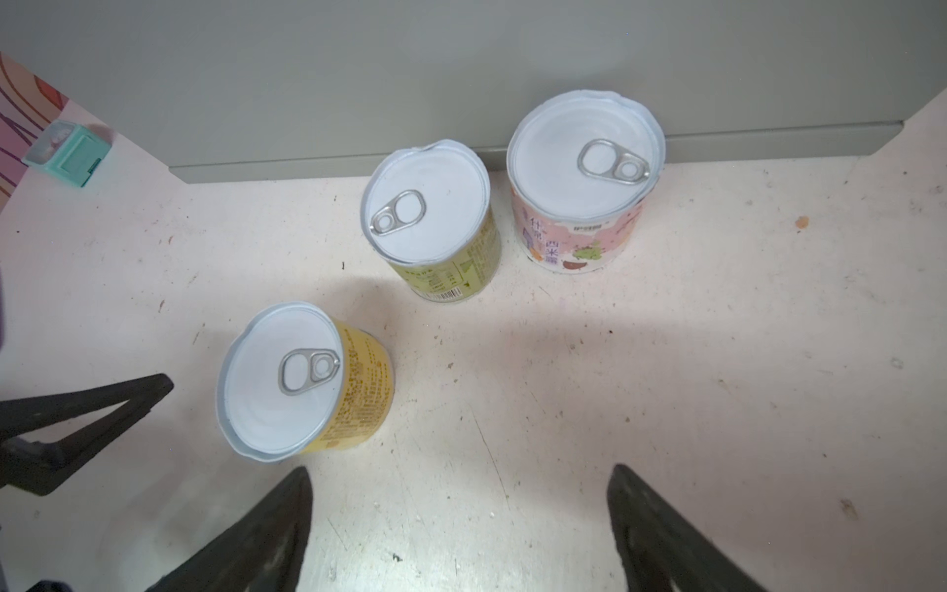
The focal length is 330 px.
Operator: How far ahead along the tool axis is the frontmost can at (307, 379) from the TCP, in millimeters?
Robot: Approximately 71 mm.
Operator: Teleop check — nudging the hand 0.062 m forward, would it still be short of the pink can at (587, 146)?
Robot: yep
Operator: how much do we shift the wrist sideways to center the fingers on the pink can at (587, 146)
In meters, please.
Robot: Around 0.070 m to the right.
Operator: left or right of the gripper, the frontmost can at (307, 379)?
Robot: Hmm, left.
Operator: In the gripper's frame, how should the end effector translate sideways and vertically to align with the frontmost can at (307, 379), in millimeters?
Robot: Move 72 mm to the left and 23 mm down.
